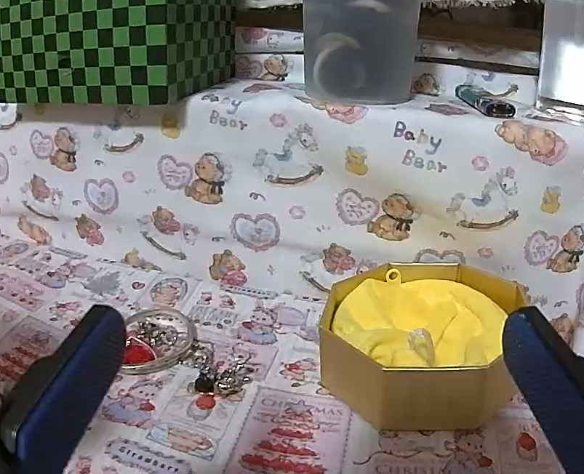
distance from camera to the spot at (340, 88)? Looks like 280 millimetres.
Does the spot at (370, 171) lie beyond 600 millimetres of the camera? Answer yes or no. no
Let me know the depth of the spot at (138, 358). About 255 millimetres from the camera.
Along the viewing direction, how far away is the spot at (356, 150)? It's 270 millimetres away.
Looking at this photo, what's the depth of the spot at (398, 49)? Its depth is about 265 millimetres.
